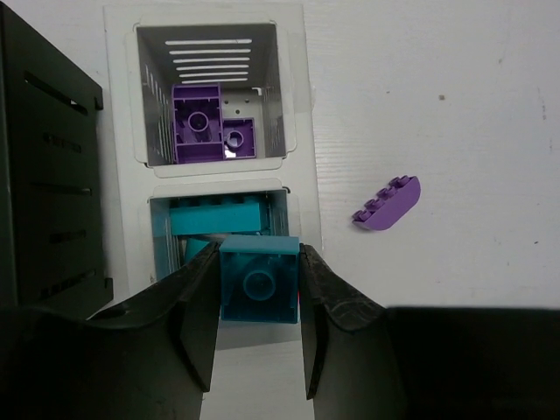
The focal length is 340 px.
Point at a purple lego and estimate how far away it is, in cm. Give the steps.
Pixel: (397, 199)
Edge pixels: (363, 228), (417, 179)
Apparent size = √((417 - 363)² + (228 - 179)²) = 73 px
Actual size ≈ 6.5 cm
Depth = focal length × actual size / apparent size = 340 × 6.5 / 73 = 30.3 cm
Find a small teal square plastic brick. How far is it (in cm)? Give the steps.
Pixel: (259, 266)
Edge pixels: (257, 321), (260, 235)
Apparent size = √((260 - 257)² + (321 - 235)²) = 86 px
Actual size ≈ 3.5 cm
Depth = focal length × actual size / apparent size = 340 × 3.5 / 86 = 13.8 cm
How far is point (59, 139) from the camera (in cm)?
22.2
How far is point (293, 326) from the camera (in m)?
0.192
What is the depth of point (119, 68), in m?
0.179
